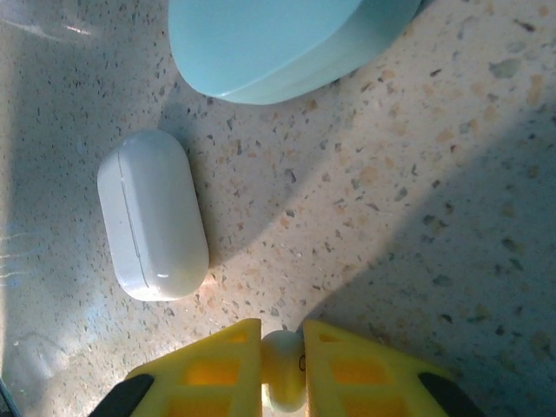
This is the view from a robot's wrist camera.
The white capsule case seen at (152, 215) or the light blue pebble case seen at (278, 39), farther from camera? white capsule case
